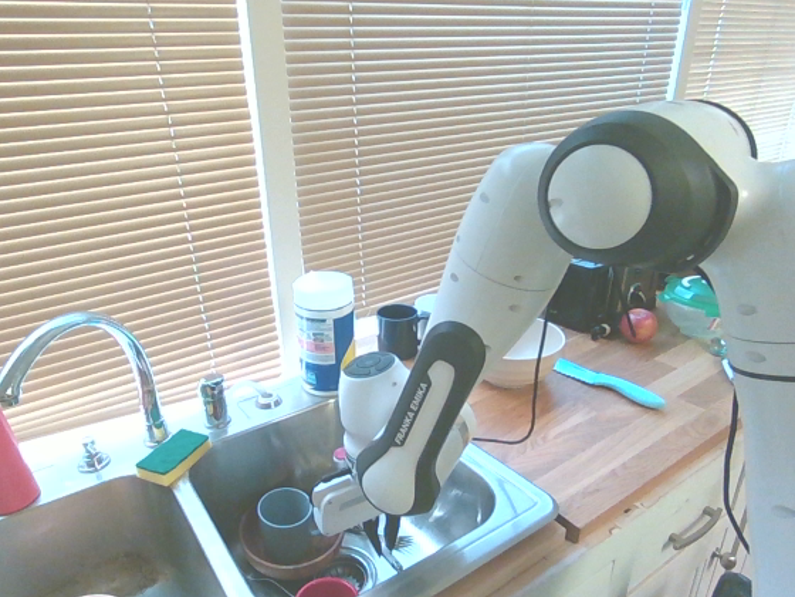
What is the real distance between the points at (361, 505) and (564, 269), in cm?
44.7
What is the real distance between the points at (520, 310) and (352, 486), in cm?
37.4
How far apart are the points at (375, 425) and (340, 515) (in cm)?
16.0
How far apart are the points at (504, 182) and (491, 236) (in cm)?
4.8
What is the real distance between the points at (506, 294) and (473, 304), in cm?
3.1
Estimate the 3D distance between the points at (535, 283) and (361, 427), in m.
0.306
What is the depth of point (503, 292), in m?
0.524
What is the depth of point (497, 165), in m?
0.504
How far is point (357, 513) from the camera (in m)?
0.794
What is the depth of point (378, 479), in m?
0.617
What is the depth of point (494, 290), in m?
0.525
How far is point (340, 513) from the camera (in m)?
0.781
